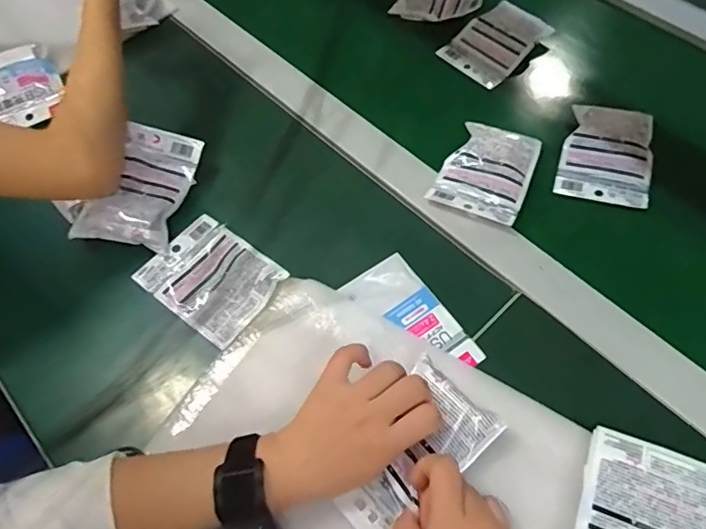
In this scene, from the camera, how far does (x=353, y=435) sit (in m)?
0.384

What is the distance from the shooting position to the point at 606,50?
780 mm

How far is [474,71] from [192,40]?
376 millimetres

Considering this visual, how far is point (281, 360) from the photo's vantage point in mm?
492

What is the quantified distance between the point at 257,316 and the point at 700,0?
0.728 meters

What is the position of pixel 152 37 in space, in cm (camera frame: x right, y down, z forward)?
(-26.7, -30.4, 73.9)

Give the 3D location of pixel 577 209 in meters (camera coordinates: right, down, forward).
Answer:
(0.249, -0.061, 0.570)

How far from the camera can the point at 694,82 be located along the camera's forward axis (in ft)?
2.344

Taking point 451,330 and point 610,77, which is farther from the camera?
point 610,77

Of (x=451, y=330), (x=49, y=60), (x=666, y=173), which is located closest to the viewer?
(x=451, y=330)

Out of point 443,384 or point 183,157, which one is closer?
point 443,384

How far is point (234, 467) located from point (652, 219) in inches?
18.67

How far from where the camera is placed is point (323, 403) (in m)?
0.398

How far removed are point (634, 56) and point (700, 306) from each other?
42.7 centimetres

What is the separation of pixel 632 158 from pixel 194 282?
48.3 centimetres

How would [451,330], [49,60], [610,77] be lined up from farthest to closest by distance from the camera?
[610,77] → [49,60] → [451,330]

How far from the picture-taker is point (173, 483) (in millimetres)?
409

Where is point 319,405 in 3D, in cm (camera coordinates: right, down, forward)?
(-2.4, 10.5, 39.8)

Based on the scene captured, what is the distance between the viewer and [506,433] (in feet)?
1.430

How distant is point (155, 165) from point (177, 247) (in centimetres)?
9.8

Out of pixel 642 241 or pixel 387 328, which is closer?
pixel 387 328

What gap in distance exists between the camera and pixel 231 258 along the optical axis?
1.798ft

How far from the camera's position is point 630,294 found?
22.00 inches
